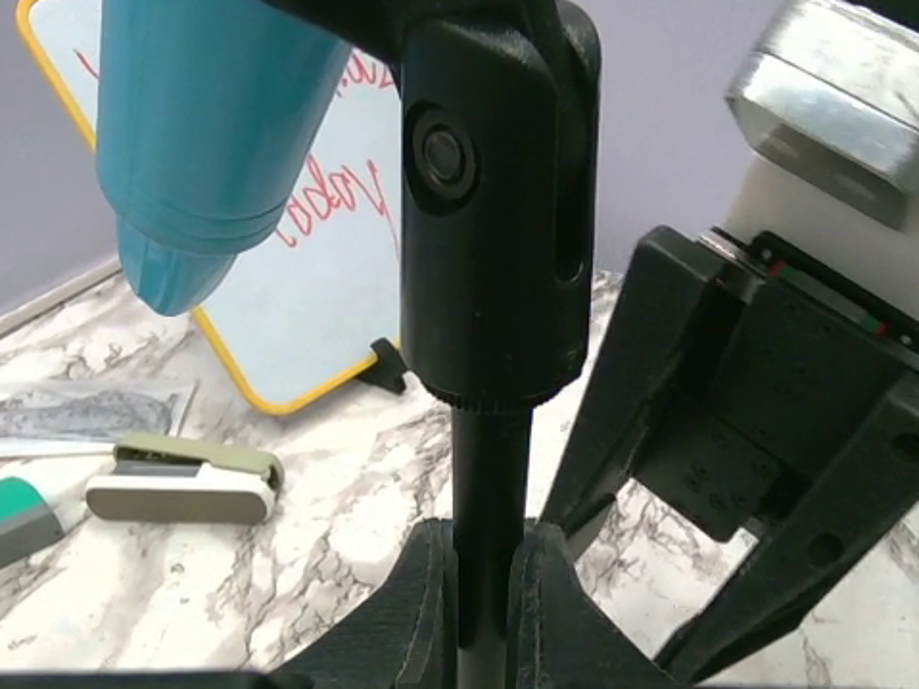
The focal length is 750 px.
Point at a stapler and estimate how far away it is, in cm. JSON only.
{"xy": [165, 478], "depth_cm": 42.8}
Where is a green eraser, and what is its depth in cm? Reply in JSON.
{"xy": [4, 521], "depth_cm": 41.0}
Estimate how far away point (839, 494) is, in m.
0.181
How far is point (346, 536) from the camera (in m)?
0.440
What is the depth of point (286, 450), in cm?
49.8
